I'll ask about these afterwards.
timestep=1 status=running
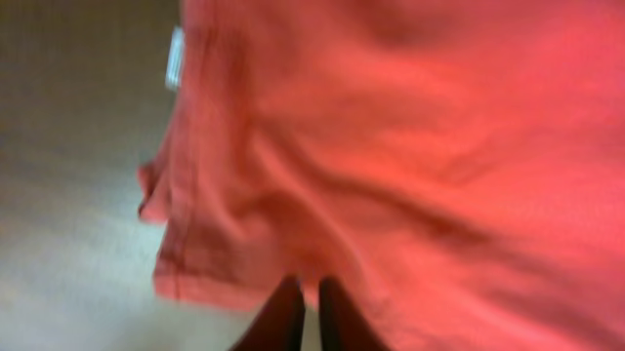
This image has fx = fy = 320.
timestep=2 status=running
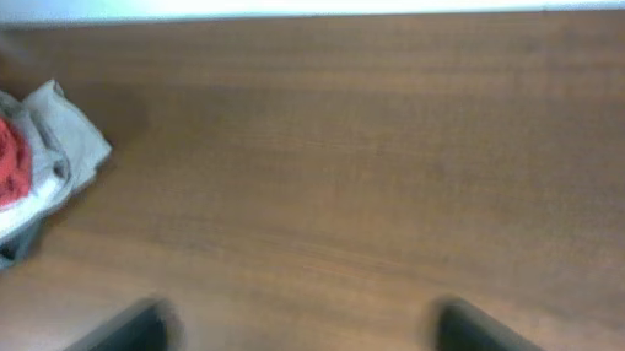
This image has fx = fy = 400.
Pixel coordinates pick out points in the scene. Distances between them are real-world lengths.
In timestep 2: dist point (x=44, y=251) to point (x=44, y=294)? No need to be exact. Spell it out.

Seven centimetres.

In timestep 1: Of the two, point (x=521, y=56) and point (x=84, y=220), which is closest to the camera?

Point (x=521, y=56).

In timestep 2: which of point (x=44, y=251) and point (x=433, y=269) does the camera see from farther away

Point (x=44, y=251).

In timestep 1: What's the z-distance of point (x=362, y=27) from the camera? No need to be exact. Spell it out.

Thirteen centimetres.

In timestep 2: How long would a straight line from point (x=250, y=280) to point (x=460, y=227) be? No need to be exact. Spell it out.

Twenty-eight centimetres.

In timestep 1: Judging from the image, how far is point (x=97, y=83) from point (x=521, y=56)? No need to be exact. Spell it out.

Twenty-seven centimetres.

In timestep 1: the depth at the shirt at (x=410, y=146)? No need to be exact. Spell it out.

Fourteen centimetres.

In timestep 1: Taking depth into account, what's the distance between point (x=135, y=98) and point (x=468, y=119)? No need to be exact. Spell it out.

Twenty-two centimetres.

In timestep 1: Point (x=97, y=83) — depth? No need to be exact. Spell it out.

Twenty-four centimetres.

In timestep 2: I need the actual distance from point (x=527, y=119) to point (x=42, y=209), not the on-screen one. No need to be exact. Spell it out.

Seventy-one centimetres.

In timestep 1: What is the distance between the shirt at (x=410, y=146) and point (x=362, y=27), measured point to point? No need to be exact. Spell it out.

Six centimetres.

